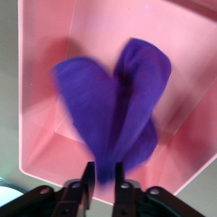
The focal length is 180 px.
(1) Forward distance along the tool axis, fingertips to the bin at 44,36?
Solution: 5 cm along the approach axis.
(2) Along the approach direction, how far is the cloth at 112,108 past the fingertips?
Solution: 2 cm from the fingertips.
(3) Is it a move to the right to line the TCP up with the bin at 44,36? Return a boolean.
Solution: False
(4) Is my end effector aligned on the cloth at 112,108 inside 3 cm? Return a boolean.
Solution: False
